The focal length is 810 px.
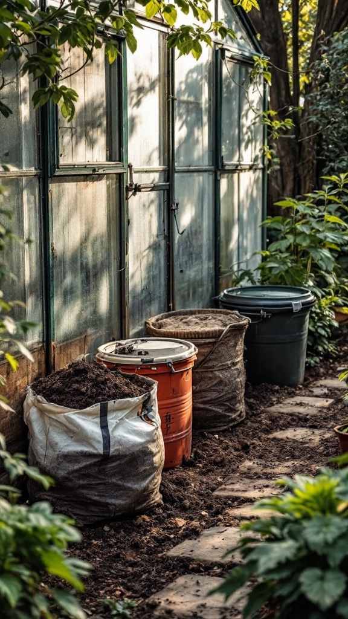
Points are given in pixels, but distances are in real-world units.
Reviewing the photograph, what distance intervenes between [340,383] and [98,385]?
371cm

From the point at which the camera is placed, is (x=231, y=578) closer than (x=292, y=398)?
Yes

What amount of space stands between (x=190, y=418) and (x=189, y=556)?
63.0 inches

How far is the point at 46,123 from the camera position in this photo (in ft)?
15.5

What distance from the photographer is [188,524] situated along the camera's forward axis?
4516mm

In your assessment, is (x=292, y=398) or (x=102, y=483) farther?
(x=292, y=398)

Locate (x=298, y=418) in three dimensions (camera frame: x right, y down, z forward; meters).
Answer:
(1.01, 0.88, 6.61)

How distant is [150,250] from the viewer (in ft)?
21.0

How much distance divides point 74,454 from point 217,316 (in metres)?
2.52

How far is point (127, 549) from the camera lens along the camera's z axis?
4.19 metres

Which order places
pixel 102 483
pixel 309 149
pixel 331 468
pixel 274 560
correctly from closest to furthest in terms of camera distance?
pixel 274 560, pixel 102 483, pixel 331 468, pixel 309 149

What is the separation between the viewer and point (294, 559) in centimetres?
240

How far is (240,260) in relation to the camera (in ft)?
28.2

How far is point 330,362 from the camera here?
8.48 metres

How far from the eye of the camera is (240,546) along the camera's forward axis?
2.69 meters

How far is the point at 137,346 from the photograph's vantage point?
545 centimetres

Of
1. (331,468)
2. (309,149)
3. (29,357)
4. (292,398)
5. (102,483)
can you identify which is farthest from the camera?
(309,149)

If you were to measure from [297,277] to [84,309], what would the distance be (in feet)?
10.9

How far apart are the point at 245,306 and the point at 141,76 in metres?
2.16

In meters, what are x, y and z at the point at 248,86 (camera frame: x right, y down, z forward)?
(0.78, -2.36, 8.59)

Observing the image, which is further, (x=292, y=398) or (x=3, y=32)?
(x=292, y=398)

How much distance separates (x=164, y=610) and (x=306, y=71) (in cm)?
824

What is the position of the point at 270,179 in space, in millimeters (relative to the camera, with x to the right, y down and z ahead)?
(1277, -1707, 10719)
